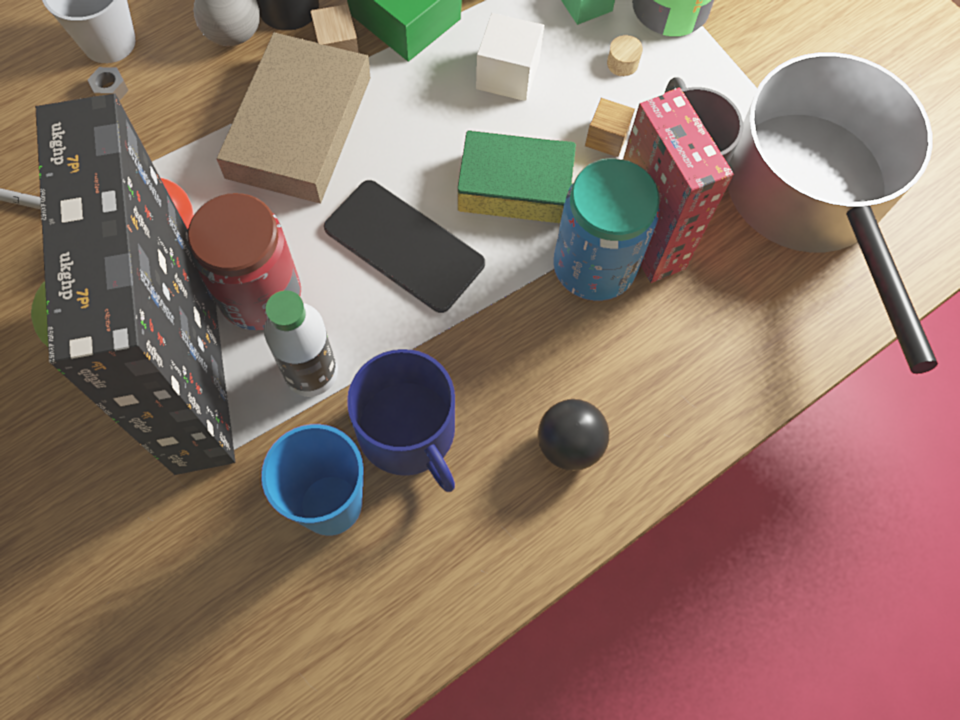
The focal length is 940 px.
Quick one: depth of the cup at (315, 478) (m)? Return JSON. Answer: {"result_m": 0.831}
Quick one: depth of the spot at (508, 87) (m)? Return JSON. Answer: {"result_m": 0.981}
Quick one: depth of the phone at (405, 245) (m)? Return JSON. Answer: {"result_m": 0.919}
